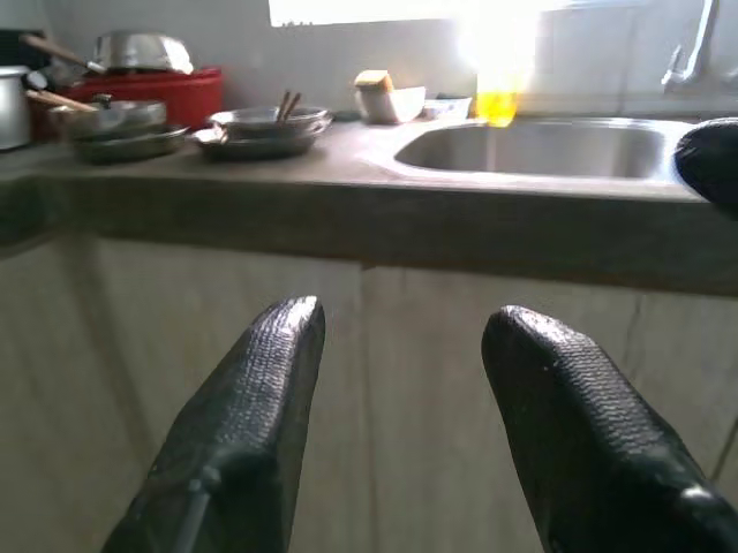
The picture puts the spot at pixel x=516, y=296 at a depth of 0.466 meters.
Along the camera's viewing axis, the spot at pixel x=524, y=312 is 0.094 meters out.
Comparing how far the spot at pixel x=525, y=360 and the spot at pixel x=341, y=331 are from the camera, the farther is the spot at pixel x=341, y=331.
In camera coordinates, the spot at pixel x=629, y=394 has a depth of 0.065 meters.
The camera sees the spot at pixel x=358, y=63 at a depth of 0.943 meters.
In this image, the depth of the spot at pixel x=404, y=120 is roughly 0.863 meters.
